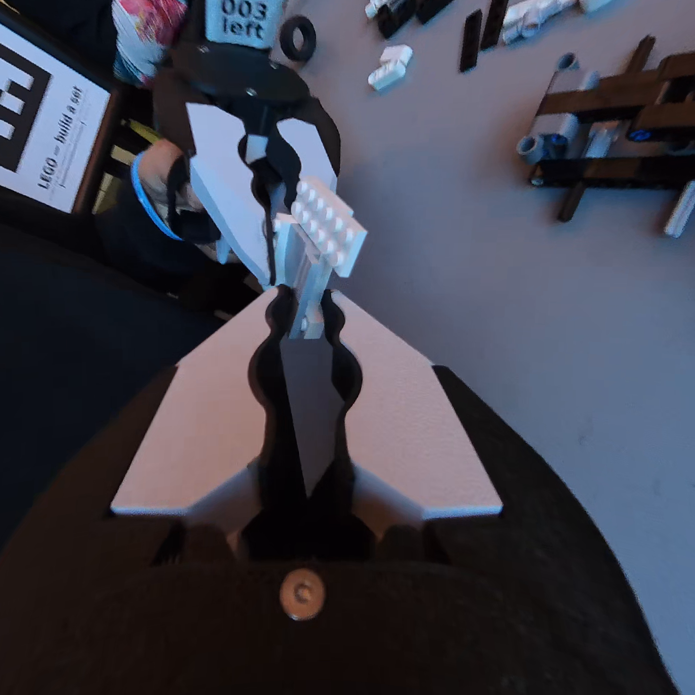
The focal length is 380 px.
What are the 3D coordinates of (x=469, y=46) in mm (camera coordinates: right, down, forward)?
(63, -160, 201)

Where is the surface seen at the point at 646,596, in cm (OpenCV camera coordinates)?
(8.6, 7.2, 12.4)

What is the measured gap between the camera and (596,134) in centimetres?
15.0

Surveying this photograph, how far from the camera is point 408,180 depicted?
0.215m

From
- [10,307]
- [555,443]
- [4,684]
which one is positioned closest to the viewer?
[4,684]

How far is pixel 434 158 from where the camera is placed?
206mm

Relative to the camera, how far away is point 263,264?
0.141 metres

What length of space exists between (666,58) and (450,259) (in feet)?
0.303

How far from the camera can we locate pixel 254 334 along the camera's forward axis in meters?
0.104

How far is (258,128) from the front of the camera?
0.198 meters

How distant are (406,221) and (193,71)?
13.2 cm

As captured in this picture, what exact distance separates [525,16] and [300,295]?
17.1 centimetres

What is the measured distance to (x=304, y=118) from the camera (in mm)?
197

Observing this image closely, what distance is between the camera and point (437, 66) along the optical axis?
0.217 meters

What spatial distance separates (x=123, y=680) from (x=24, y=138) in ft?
2.087

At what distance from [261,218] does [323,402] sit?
0.389ft

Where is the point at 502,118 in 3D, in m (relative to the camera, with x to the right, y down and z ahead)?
(0.072, -0.109, 0.184)

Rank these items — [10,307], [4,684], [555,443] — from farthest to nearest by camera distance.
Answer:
[10,307] → [555,443] → [4,684]

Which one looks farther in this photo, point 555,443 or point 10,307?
point 10,307

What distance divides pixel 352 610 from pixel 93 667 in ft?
0.100

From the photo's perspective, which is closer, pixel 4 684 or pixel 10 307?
pixel 4 684

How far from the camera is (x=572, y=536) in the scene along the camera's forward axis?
2.55 inches
